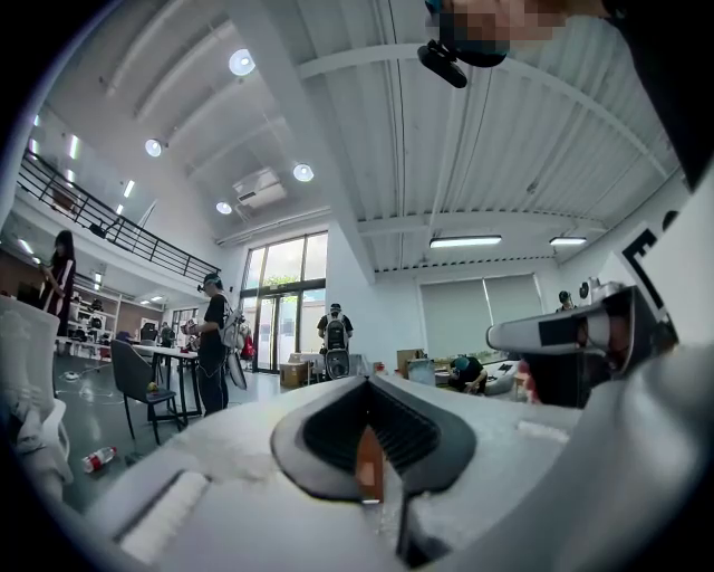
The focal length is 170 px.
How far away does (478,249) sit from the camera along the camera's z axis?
3.071 m

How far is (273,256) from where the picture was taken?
17.726 feet

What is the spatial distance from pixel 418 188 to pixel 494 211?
1.279 m

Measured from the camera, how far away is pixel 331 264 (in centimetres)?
438.2

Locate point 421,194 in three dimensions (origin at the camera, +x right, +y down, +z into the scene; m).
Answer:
(0.715, -1.171, 1.847)

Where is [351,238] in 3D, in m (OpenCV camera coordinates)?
(-0.153, -0.721, 2.288)

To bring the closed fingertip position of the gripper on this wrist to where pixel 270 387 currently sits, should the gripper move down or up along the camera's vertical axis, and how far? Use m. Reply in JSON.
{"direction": "down", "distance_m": 1.947}

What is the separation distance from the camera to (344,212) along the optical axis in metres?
1.809

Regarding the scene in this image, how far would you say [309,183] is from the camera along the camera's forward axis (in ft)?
14.524

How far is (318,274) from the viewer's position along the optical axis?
15.758ft

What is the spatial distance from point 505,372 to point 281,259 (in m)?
6.637

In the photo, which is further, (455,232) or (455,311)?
(455,311)

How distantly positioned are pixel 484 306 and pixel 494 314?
321 mm

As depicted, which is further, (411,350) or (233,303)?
(233,303)

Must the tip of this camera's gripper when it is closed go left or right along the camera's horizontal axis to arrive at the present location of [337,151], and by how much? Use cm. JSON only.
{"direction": "left", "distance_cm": 23.8}

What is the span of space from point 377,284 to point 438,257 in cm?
152.4

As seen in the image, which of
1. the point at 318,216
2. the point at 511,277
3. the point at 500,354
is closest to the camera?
the point at 500,354

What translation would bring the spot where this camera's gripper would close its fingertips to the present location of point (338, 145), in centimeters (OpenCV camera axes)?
(-22.4, -133.2, 110.2)

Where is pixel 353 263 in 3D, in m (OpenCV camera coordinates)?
(-0.253, -0.693, 4.278)

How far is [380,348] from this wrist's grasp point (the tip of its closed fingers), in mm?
3674

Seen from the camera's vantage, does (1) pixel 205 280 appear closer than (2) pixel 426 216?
Yes

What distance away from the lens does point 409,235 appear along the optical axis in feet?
8.631

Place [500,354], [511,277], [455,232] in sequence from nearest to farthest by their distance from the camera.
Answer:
1. [455,232]
2. [500,354]
3. [511,277]

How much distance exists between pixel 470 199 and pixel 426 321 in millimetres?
2590

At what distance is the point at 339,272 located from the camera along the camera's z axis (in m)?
4.270

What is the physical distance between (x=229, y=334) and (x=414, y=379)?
2920 mm

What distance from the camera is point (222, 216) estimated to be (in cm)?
506.5
